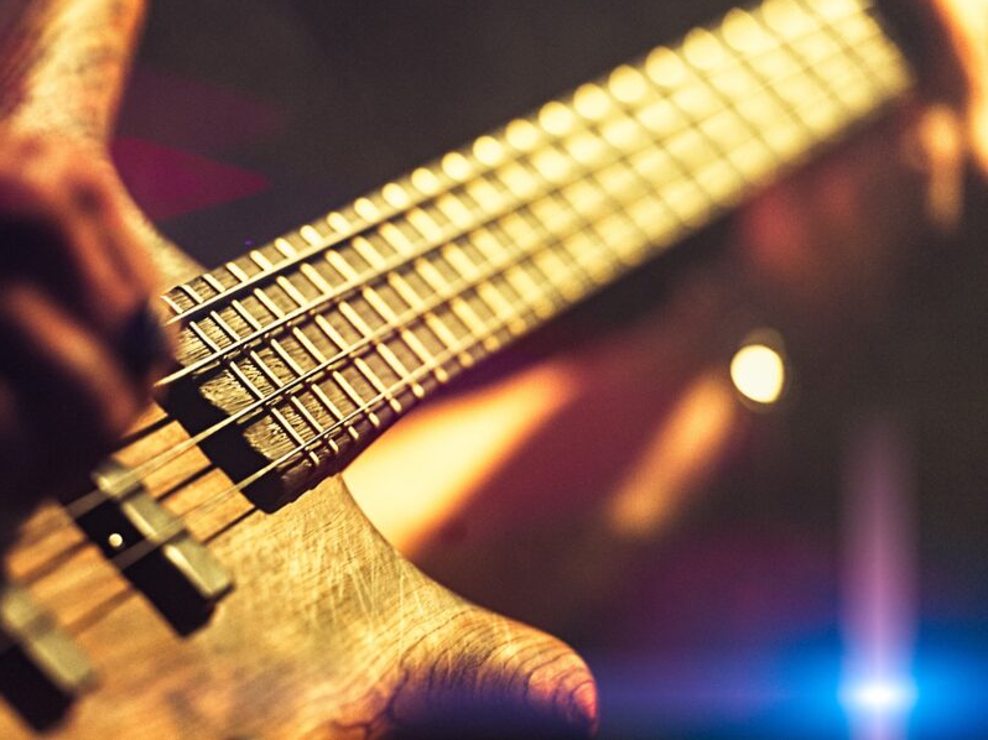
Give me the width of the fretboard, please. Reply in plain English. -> roughly 62mm
